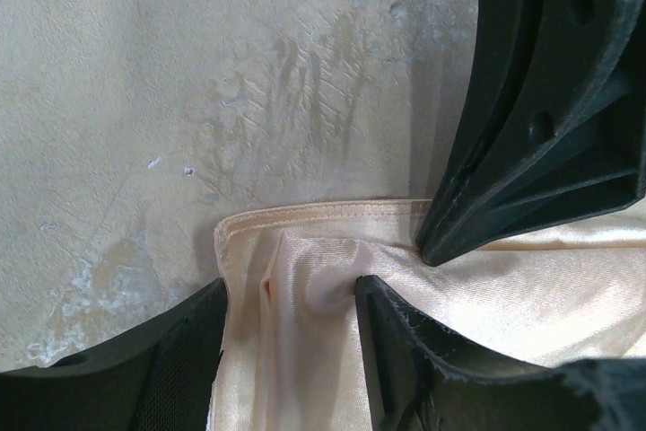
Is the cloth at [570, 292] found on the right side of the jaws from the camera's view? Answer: yes
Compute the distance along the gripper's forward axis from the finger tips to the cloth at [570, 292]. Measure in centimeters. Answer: About 1.1 centimeters, forward only.
